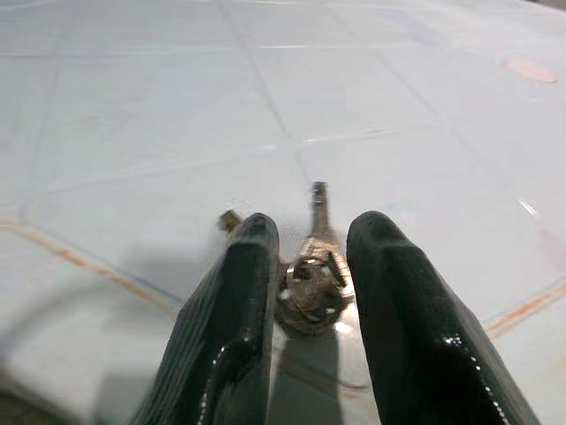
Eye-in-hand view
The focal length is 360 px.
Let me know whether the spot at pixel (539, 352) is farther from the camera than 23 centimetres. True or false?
False.
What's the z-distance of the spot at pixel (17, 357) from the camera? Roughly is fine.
9 centimetres.
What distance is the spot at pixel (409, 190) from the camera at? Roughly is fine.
17 centimetres.
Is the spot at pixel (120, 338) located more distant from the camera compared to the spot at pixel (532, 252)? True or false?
False.
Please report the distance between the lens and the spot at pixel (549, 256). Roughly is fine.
16 centimetres.
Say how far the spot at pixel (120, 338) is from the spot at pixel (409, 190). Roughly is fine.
13 centimetres.
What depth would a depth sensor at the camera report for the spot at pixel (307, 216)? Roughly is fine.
14 centimetres.
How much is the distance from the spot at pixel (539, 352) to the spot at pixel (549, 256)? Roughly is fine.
5 centimetres.
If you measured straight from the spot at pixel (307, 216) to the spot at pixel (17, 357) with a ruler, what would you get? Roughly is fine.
10 centimetres.
